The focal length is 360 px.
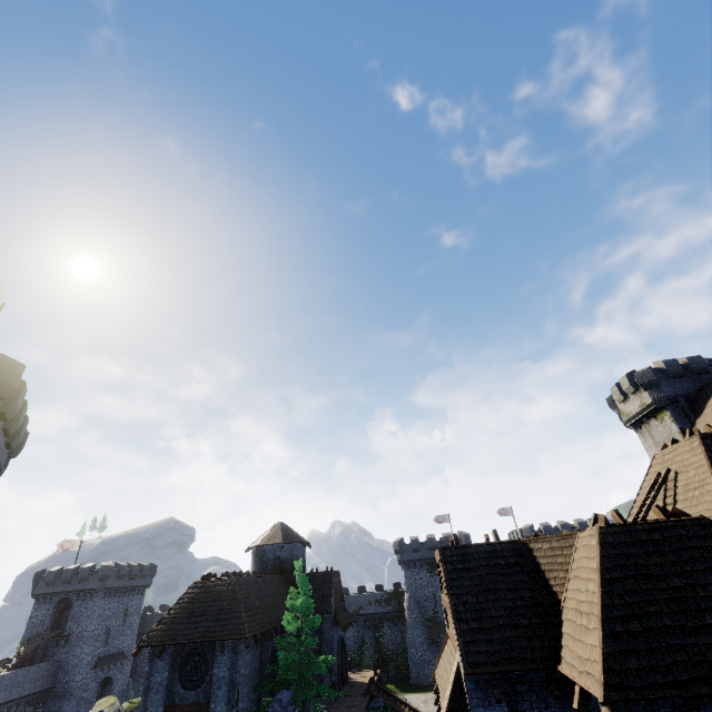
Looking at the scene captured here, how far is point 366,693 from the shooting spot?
2944cm

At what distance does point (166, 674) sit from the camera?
21.1 meters

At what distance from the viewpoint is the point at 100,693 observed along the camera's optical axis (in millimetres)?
48094

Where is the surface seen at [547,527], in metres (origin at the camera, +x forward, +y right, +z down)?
(53.31, 28.74, 25.74)

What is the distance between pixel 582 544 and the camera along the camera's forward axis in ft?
36.4

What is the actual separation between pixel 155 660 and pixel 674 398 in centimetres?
4564

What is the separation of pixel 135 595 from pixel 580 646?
6725 centimetres

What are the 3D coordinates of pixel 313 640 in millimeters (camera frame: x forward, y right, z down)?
(23062, -2775, 18414)

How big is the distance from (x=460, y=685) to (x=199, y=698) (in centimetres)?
1852

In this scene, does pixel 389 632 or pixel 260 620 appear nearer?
pixel 260 620

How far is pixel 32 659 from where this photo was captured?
4434 centimetres

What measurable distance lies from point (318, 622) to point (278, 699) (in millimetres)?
5054

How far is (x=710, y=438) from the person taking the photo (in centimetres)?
1375

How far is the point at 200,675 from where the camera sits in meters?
21.3

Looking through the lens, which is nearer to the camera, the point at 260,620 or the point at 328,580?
the point at 260,620

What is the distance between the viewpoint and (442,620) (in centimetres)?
5041

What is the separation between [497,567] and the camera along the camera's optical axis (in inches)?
489

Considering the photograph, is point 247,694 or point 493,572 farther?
point 247,694

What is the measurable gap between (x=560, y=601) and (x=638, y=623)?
3.01m

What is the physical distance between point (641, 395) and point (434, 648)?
42.5 meters

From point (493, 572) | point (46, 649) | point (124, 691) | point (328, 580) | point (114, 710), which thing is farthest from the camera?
point (124, 691)

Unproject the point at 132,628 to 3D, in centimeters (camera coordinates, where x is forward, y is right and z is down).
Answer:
(5334, -3342, 4076)

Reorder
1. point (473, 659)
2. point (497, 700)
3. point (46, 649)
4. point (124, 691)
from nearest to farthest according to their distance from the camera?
point (497, 700) → point (473, 659) → point (46, 649) → point (124, 691)
